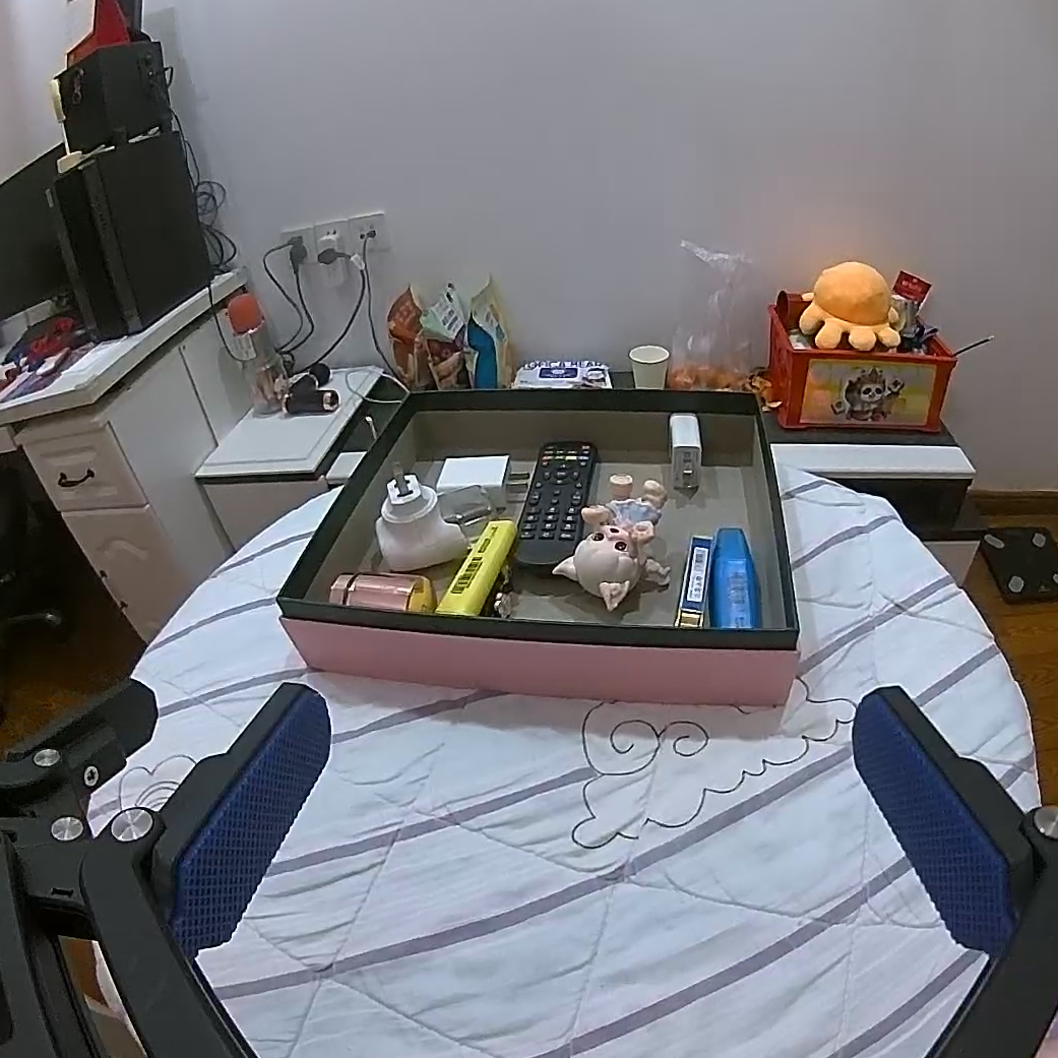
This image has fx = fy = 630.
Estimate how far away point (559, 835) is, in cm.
26.7
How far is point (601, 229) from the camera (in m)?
1.119
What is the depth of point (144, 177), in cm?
85.3
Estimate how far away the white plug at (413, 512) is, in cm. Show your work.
Actual size: about 6.2 cm
Opposite edges: (402, 473), (429, 566)
Size in pixels = sqrt((429 - 402)^2 + (566 - 473)^2) = 97 px
Depth = focal length * actual size / size in pixels = 630 * 6.2 / 97 = 40.3 cm
